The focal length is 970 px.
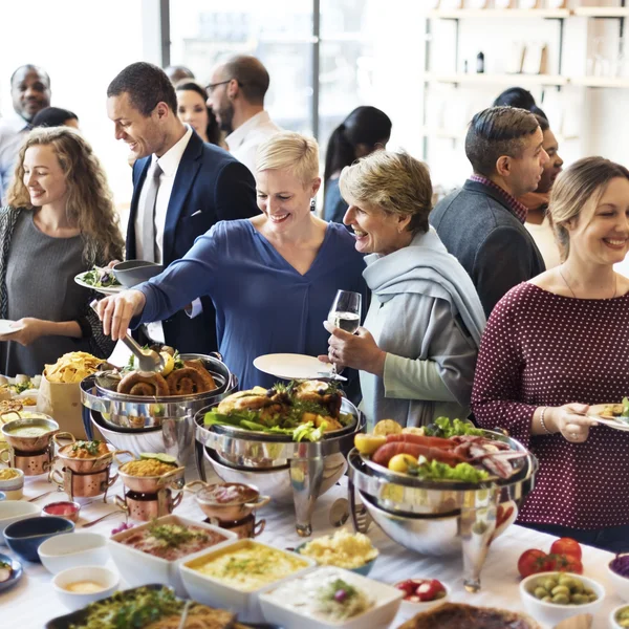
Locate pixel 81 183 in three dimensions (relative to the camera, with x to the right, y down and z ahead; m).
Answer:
(-0.85, -0.48, 3.55)

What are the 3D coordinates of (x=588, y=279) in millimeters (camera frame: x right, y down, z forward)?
(663, -85, 2348)

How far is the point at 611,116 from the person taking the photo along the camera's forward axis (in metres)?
6.68

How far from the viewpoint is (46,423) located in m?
2.46

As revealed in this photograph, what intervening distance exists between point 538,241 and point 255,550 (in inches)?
94.1

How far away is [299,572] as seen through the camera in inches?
66.2

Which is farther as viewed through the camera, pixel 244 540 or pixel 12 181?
pixel 12 181

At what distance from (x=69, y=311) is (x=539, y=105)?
4.49 metres

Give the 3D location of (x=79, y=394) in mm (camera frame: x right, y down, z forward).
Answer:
(-629, 214, 2594)

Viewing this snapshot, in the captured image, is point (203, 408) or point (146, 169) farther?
point (146, 169)

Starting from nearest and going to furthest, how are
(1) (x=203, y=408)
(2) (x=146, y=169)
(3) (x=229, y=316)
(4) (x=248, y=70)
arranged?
(1) (x=203, y=408), (3) (x=229, y=316), (2) (x=146, y=169), (4) (x=248, y=70)

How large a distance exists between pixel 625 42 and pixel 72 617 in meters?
5.87

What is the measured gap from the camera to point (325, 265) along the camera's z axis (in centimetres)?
285

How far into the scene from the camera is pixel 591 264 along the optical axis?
2334 millimetres

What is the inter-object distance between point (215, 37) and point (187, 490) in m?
6.19

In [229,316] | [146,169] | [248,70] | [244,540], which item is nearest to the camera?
[244,540]

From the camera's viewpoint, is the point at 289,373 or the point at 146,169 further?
the point at 146,169

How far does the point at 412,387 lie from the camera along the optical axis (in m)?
2.50

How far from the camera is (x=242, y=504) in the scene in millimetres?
1921

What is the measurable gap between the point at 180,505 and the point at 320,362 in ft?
1.78

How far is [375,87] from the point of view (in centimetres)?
878

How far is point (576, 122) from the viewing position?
22.3 feet

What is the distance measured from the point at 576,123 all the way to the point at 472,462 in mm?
5397
